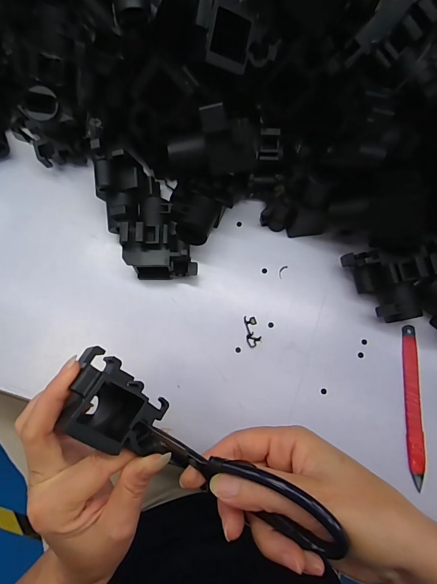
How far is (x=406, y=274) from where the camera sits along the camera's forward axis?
281mm

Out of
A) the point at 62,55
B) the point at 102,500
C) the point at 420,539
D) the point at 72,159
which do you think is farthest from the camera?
the point at 72,159

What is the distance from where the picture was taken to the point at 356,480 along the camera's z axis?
6.79 inches

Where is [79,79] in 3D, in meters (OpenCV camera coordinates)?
(-0.112, -0.170, 0.266)

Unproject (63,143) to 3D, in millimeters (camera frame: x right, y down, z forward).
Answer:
(-147, -140, 307)

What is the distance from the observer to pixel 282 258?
1.079ft

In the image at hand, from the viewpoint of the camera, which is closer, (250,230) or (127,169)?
(127,169)

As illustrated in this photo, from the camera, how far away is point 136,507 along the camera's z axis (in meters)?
0.185

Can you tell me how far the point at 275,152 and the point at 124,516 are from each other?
30.7cm

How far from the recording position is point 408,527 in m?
0.162

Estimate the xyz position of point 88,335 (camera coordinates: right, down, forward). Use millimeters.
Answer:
(-128, 43, 311)

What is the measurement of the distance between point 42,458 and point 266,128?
0.993ft

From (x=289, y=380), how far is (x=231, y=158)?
20.1cm

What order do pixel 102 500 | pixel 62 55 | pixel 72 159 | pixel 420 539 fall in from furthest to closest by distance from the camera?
pixel 72 159 → pixel 62 55 → pixel 102 500 → pixel 420 539

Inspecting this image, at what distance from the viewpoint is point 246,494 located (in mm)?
161

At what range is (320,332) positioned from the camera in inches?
12.33

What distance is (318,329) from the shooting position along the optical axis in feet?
1.028

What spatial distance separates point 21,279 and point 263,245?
9.64 inches

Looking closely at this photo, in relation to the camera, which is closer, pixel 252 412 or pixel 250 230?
pixel 252 412

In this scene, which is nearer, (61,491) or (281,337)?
(61,491)

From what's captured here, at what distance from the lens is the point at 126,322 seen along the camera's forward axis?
0.313m

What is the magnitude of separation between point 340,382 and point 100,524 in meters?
0.227

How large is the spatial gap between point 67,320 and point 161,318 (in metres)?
0.095
